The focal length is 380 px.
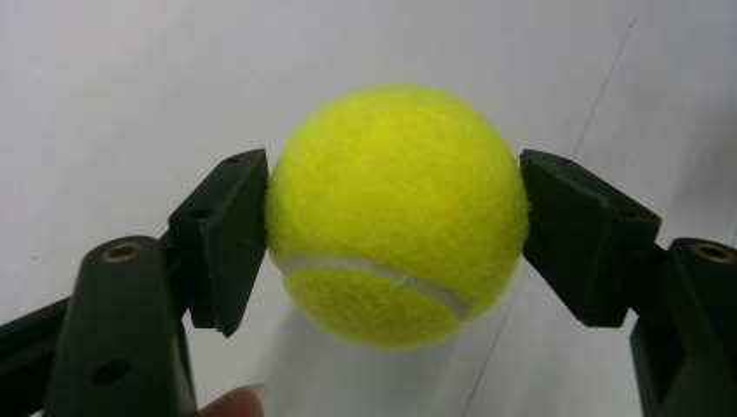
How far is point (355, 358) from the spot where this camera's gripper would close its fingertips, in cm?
8.5

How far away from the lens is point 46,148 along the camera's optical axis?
170 mm

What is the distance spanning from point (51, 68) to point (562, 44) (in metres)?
0.277

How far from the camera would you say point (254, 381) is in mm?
151

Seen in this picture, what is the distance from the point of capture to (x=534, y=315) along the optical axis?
174 mm

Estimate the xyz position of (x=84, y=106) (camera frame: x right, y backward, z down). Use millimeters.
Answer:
(-135, -178, -49)

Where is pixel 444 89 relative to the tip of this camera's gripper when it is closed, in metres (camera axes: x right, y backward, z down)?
(0.037, -0.098, -0.061)

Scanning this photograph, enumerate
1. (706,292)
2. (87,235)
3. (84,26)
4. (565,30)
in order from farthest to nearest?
(565,30) > (84,26) > (87,235) > (706,292)

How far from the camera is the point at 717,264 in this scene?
0.222 ft

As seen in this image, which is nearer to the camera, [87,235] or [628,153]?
[87,235]

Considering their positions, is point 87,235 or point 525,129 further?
point 525,129

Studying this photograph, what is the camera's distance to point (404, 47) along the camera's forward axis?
0.694ft

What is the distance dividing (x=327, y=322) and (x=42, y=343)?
51 millimetres

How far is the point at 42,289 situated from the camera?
0.152m

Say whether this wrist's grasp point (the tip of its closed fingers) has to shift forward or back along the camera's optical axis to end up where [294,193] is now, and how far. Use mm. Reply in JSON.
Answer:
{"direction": "back", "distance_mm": 32}

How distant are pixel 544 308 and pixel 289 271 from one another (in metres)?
0.141

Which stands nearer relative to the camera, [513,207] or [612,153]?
[513,207]

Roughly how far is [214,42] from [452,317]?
0.624 feet

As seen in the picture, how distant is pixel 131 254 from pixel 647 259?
0.336ft

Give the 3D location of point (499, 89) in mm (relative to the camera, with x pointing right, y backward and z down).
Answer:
(73, -211, -67)

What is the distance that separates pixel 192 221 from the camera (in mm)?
71

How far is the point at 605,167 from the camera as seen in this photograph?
0.667 feet

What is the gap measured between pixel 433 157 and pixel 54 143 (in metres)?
0.187

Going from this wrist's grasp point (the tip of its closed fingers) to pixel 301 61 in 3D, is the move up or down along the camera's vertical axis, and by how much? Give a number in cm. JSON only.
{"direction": "up", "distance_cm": 7.4}

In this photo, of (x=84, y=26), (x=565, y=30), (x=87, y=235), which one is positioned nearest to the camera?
(x=87, y=235)

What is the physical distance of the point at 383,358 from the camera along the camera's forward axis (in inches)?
6.29

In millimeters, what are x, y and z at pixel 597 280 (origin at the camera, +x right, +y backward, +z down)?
(48, -78, 15)
